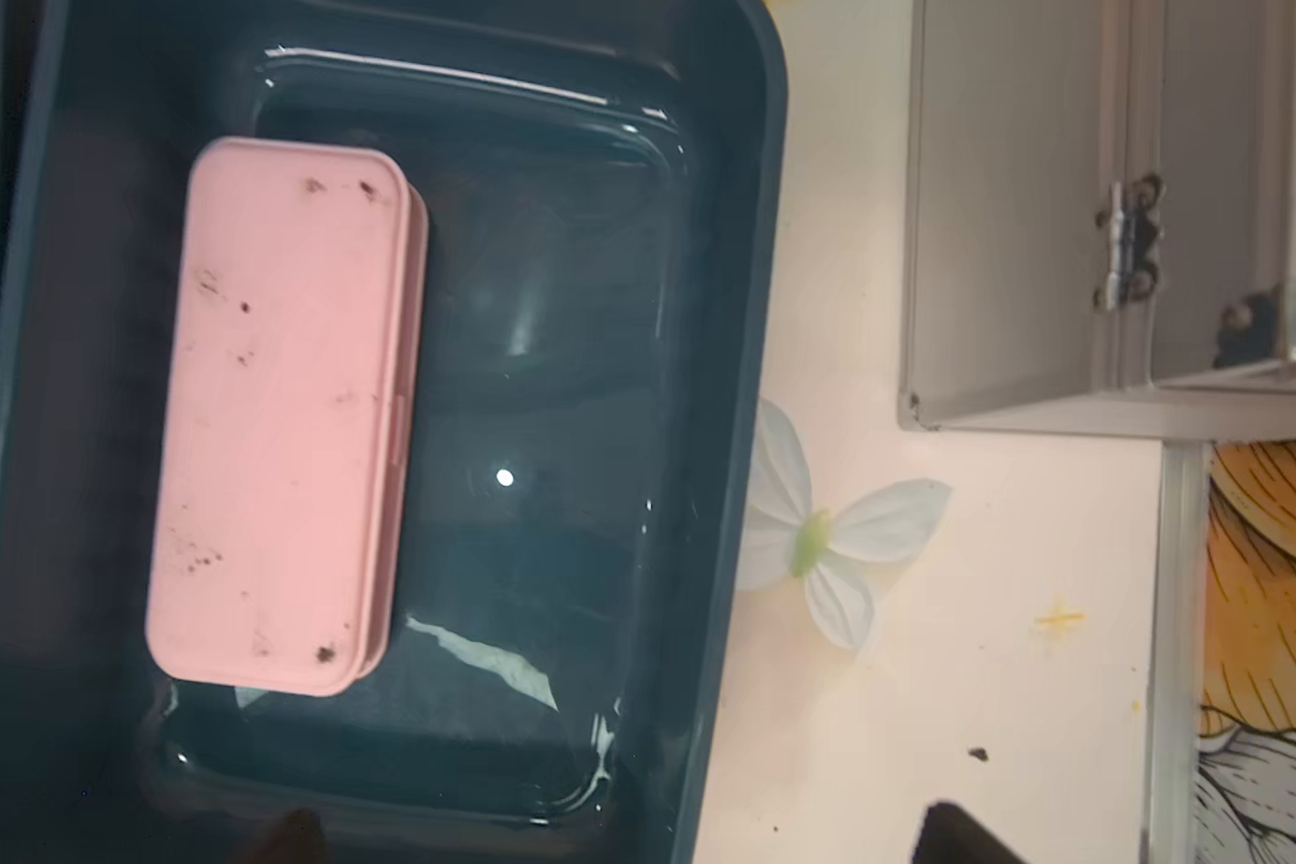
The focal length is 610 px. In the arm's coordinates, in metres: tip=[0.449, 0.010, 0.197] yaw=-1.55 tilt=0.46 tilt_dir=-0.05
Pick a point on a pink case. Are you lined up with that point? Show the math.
Pink case: at (284, 416)
Going straight down, the gripper lands at: (608, 591)
Gap right in the image: about -0.129 m
Gap up in the image: about 0.071 m
Image right, in the arm's axes = (cos(yaw), sin(yaw)) = (cos(-1.55), sin(-1.55)) = (0.021, -1.000)
Image up, in the arm's axes = (-sin(yaw), cos(yaw)) = (1.000, 0.021)
Move = gap right * image right + gap up * image up = -0.129 * (0.021, -1.000) + 0.071 * (1.000, 0.021) = (0.068, 0.130) m
Goal = tip + move = (0.449, 0.010) + (0.068, 0.130) = (0.517, 0.140) m
Length of the move = sqrt(0.068^2 + 0.130^2) = 0.147 m
Lined up (within 0.02 m)? 0.147 >= 0.02, so no
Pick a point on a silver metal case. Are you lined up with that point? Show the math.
Silver metal case: at (1086, 160)
Going straight down, the gripper lands at: (608, 591)
Gap right in the image: about 0.133 m
Gap up in the image: about 0.133 m
Image right, in the arm's axes = (cos(yaw), sin(yaw)) = (cos(-1.55), sin(-1.55)) = (0.021, -1.000)
Image up, in the arm's axes = (-sin(yaw), cos(yaw)) = (1.000, 0.021)
Move = gap right * image right + gap up * image up = 0.133 * (0.021, -1.000) + 0.133 * (1.000, 0.021) = (0.136, -0.130) m
Goal = tip + move = (0.449, 0.010) + (0.136, -0.130) = (0.585, -0.120) m
Length of the move = sqrt(0.136^2 + (-0.130)^2) = 0.188 m
Lined up (within 0.02 m)? 0.188 >= 0.02, so no
